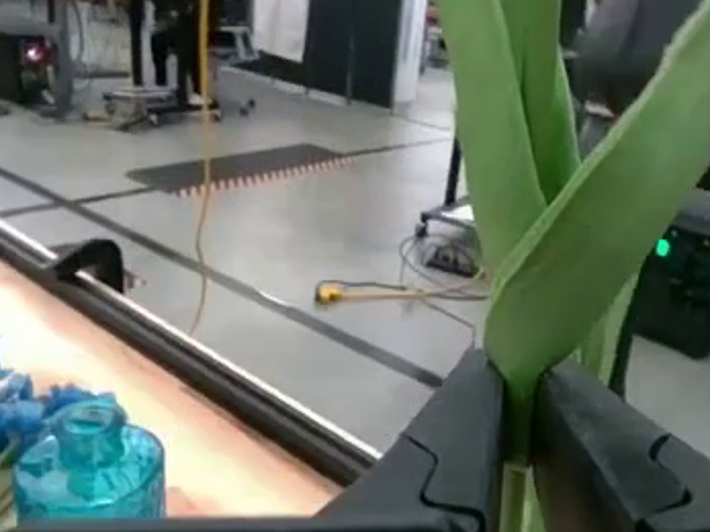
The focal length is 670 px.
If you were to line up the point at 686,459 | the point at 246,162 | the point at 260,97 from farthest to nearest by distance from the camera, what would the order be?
the point at 260,97
the point at 246,162
the point at 686,459

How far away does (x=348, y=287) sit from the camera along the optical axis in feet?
9.46

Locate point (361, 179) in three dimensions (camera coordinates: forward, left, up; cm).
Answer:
(442.7, -5.5, 57.6)

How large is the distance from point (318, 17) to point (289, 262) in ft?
13.58

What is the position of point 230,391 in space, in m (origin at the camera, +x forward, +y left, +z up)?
(0.512, 0.091, -0.094)

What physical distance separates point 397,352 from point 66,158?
2737mm

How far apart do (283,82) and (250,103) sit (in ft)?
2.95

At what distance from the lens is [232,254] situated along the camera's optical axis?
310.0cm

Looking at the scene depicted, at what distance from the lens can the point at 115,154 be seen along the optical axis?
4.33 metres

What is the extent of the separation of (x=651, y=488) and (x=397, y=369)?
7.426 ft

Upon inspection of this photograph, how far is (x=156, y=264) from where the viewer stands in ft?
9.56

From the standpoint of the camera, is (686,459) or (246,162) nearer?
(686,459)

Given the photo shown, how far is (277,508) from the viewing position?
424 mm

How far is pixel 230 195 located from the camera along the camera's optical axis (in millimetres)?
3864

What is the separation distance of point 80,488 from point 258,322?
2.23 metres

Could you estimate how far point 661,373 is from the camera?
2356 mm

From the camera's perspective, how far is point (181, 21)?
16.844ft

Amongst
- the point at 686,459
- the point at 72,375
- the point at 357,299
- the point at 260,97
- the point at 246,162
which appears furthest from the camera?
the point at 260,97

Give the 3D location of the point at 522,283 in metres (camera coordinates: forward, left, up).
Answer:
(0.092, -0.024, -0.002)

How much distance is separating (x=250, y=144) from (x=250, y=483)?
15.420 feet

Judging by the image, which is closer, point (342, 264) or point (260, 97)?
point (342, 264)

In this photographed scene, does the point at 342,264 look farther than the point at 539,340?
Yes

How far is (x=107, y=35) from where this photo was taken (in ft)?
18.21
